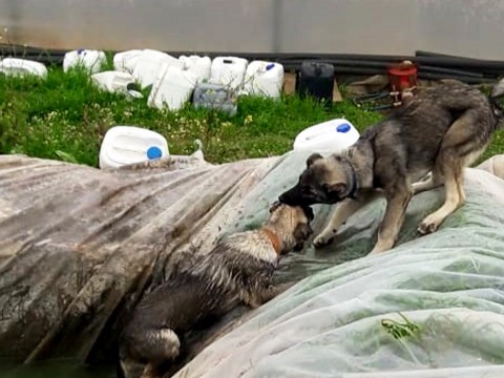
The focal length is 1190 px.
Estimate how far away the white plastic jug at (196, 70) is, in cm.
981.2
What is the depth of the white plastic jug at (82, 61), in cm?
985.9
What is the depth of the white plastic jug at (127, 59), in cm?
989.8
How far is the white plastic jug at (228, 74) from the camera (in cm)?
974.2
